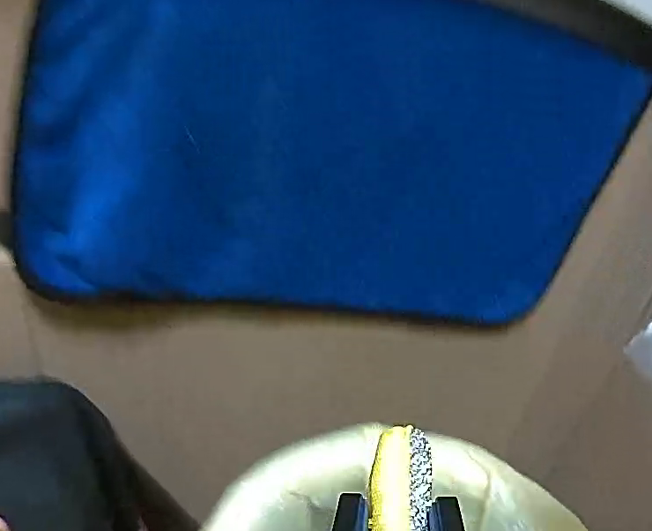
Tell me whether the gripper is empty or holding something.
The gripper is holding a yellow and speckled grey object between its fingers.
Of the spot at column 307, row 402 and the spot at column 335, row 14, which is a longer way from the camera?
spot at column 307, row 402
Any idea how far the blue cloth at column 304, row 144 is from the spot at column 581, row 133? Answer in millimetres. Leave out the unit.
182
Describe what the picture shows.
A wrist-camera view looks down on a brown surface with a large blue dark-trimmed piece of fabric at the top, a dark object at the lower left, and a gripper at the bottom holding a yellow and speckled grey item in front of a pale, shiny rounded shape.
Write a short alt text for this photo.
A gripper holds a yellow and grey item near a blue, dark-edged piece of fabric on a brown surface.
